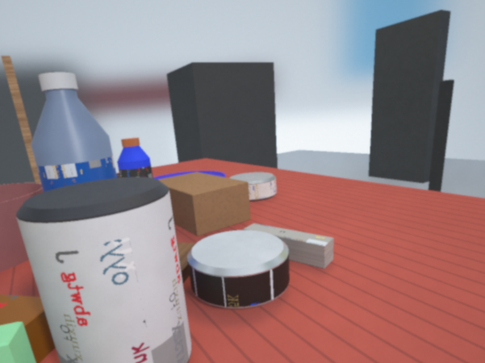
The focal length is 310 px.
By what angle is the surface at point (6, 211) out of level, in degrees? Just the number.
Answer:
88
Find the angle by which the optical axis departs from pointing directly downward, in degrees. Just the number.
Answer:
78
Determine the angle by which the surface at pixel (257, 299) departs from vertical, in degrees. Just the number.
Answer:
0
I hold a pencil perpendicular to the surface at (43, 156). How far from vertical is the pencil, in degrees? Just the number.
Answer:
90
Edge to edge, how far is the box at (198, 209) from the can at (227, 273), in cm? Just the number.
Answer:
8.7
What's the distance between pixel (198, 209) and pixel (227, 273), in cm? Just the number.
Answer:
16.7
